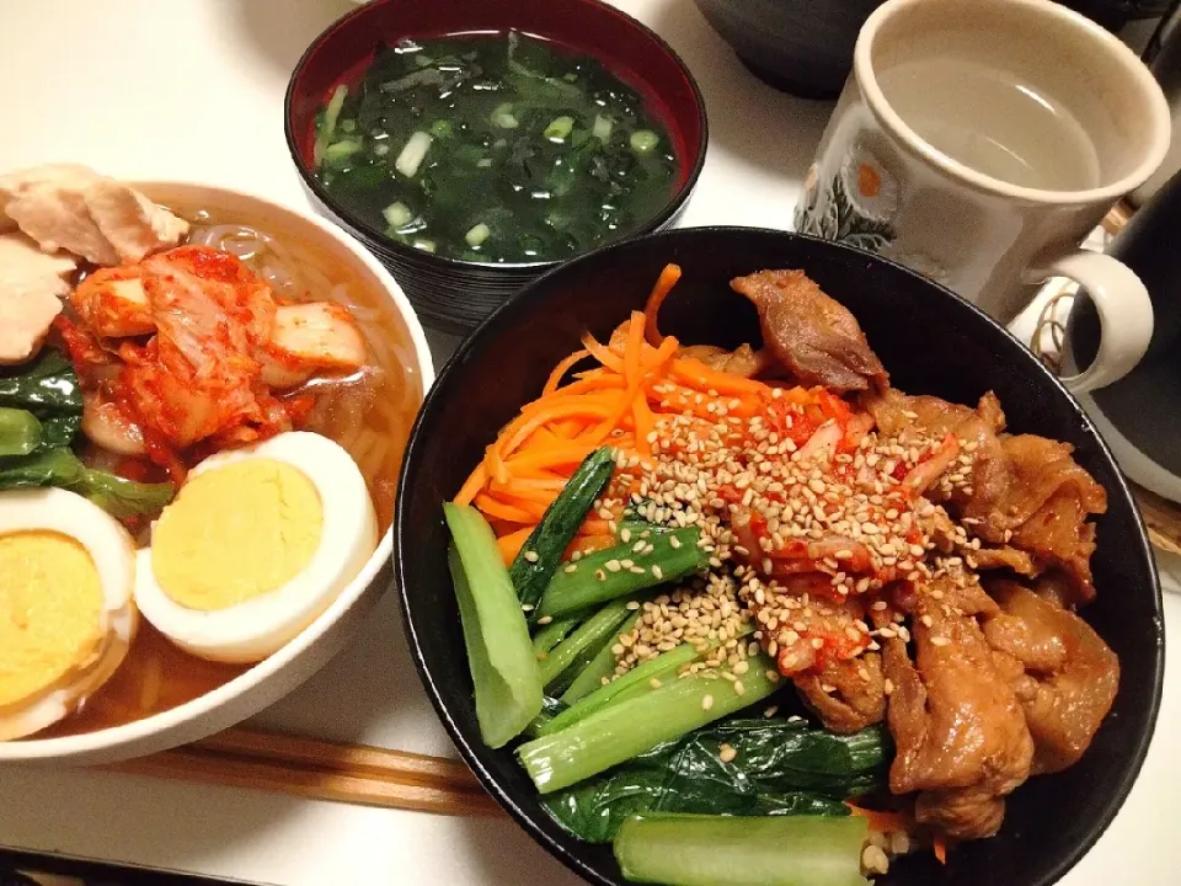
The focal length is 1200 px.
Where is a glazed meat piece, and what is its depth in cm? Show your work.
Pixel: (955, 716)
Edge pixels: (938, 581), (970, 837)
Size in pixels = √((970 - 938)² + (837 - 581)²) = 258 px
Physical size ≈ 5.1 cm
Depth = focal length · physical size / size in pixels = 1200 · 5.1 / 258 = 23.7 cm
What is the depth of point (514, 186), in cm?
34.2
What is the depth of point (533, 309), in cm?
27.1
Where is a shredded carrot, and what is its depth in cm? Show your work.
Pixel: (658, 300)
Edge pixels: (648, 342), (671, 265)
Size in pixels = √((671 - 648)² + (342 - 265)²) = 80 px
Physical size ≈ 1.9 cm
Depth = focal length · physical size / size in pixels = 1200 · 1.9 / 80 = 28.5 cm
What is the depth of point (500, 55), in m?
0.369
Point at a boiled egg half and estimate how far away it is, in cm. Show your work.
Pixel: (256, 546)
Edge pixels: (160, 630), (354, 463)
Size in pixels = √((354 - 160)² + (630 - 463)²) = 256 px
Physical size ≈ 5.5 cm
Depth = focal length · physical size / size in pixels = 1200 · 5.5 / 256 = 25.8 cm
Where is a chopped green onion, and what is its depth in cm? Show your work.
Pixel: (329, 122)
Edge pixels: (315, 164), (343, 84)
Size in pixels = √((343 - 315)² + (164 - 84)²) = 85 px
Physical size ≈ 2.4 cm
Depth = focal length · physical size / size in pixels = 1200 · 2.4 / 85 = 33.9 cm
